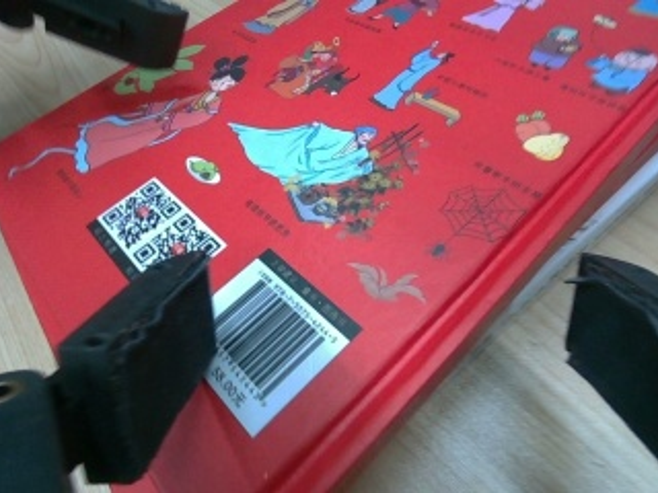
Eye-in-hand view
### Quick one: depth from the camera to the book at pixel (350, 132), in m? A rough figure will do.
About 0.14 meters

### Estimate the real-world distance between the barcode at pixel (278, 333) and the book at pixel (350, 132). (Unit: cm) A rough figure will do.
About 7 centimeters

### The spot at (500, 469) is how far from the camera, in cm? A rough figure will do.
About 11 centimeters

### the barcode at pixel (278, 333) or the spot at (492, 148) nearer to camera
The barcode at pixel (278, 333)

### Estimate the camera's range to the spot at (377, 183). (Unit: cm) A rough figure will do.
About 12 centimeters

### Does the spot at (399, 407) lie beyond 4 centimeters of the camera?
Yes

